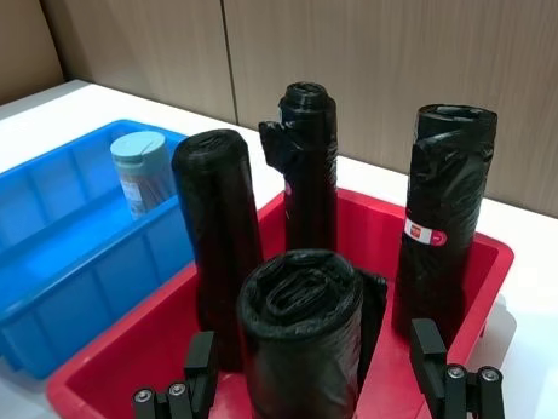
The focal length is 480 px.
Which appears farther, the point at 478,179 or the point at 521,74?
the point at 521,74

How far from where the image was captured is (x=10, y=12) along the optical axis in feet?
2.43

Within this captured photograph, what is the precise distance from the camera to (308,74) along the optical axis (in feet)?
1.78

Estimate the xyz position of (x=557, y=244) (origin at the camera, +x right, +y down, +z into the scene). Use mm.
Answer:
(250, 31, 416)

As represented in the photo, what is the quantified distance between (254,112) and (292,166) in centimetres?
31.7

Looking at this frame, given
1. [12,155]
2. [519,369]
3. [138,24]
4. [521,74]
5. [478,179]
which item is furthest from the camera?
[138,24]

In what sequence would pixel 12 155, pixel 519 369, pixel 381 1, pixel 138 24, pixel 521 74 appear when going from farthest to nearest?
1. pixel 138 24
2. pixel 12 155
3. pixel 381 1
4. pixel 521 74
5. pixel 519 369

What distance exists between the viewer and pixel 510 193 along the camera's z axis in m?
0.46

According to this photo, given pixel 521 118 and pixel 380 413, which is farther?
pixel 521 118

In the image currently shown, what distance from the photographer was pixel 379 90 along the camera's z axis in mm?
495

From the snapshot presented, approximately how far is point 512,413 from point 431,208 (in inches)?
5.50

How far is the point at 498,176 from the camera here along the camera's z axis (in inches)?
18.18

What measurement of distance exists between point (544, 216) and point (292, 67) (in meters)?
0.31

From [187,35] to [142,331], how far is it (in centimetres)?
46.0

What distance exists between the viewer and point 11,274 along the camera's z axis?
438mm

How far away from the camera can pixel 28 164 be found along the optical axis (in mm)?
449

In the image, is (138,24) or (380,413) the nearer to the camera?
(380,413)

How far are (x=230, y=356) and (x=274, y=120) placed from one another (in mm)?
362

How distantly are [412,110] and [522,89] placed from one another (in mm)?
110

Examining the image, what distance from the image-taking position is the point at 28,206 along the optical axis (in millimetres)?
458

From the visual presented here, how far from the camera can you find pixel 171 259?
15.94 inches

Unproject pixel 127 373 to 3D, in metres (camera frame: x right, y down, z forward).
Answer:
(-0.088, 0.095, 0.285)

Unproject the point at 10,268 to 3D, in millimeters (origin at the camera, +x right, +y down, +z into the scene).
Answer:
(-243, 53, 444)
